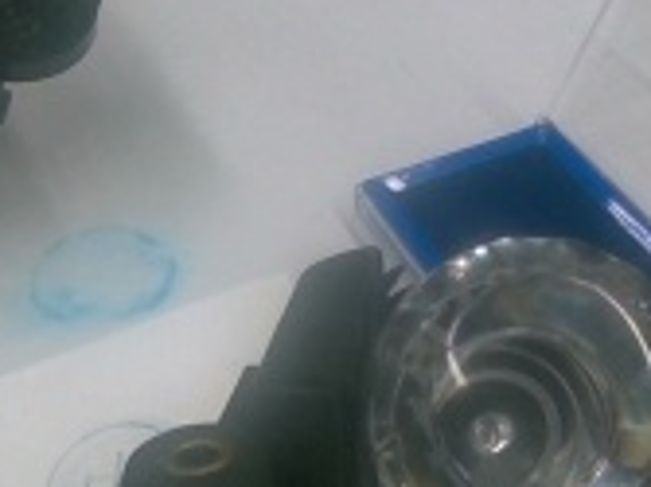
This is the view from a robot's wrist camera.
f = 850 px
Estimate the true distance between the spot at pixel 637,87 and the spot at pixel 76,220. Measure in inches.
8.4 inches
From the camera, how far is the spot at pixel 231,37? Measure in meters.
0.408 meters
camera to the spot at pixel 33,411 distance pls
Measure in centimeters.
27.0 centimeters
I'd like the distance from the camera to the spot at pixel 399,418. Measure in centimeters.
8.3 centimeters
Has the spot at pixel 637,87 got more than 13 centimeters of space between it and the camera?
yes
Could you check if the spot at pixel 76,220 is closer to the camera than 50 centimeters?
yes
